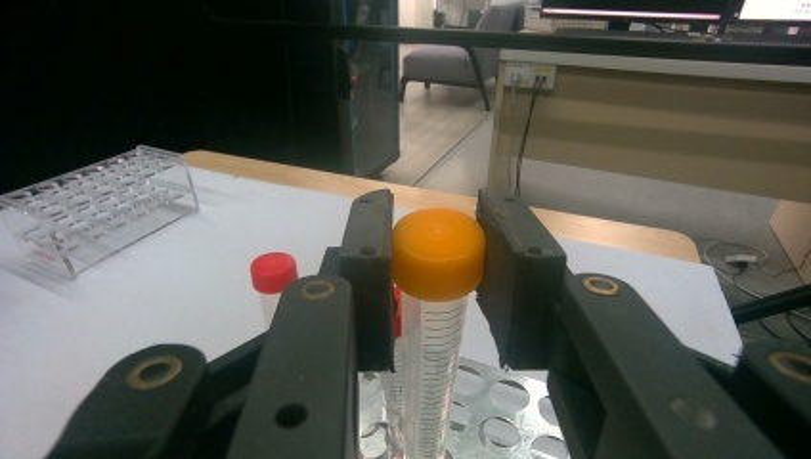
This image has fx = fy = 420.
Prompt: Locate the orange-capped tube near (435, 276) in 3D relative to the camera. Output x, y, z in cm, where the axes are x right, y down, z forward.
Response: (0.7, 1.0, 9.1)

